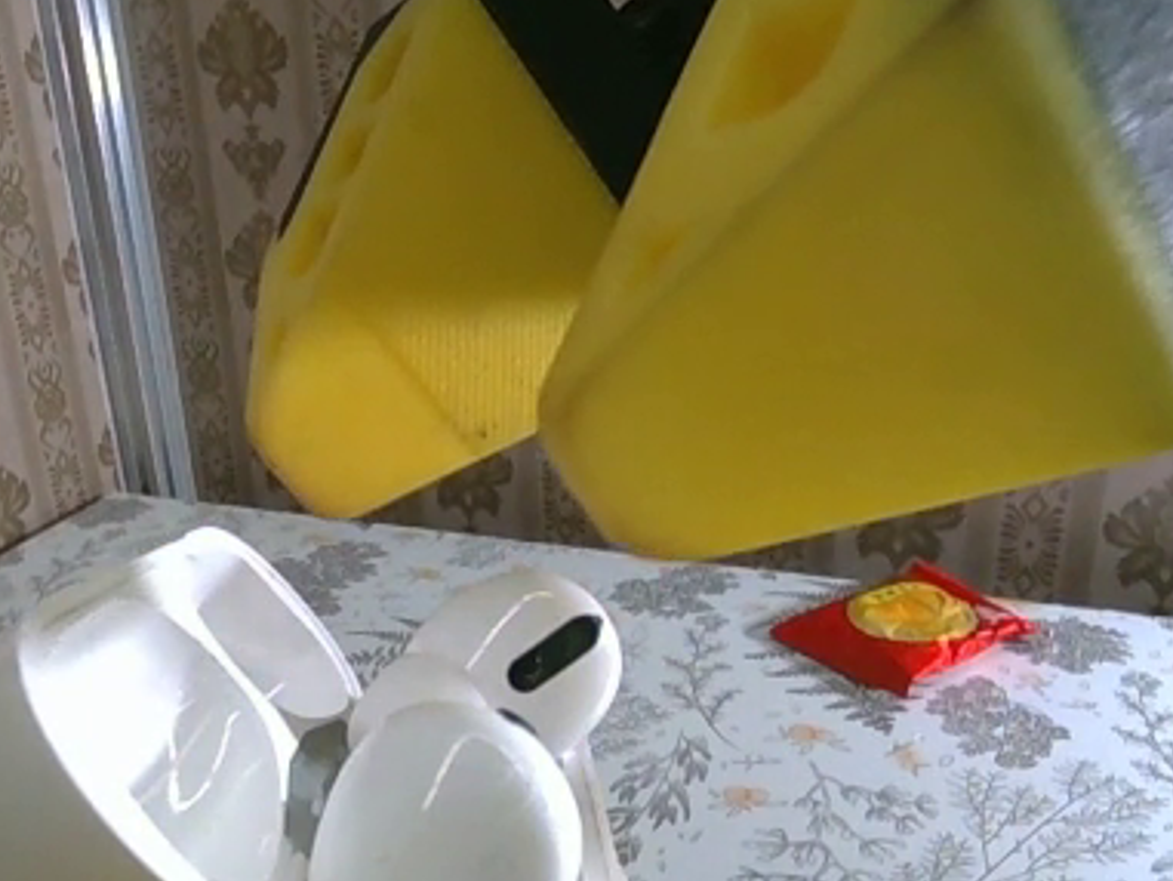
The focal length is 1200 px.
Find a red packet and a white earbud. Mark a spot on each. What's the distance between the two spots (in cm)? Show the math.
Red packet: at (900, 633), depth ≈ 58.0 cm
White earbud: at (447, 848), depth ≈ 6.4 cm
Offset across the image ≈ 22.1 cm
Depth offset = 58.0 − 6.4 = 51.6 cm
Total distance = √(offset across the image² + depth offset²) = √(22.1² + 51.6²) = 56.1 cm
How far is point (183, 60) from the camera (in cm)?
79.3
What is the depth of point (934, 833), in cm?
46.8
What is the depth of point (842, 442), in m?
0.075
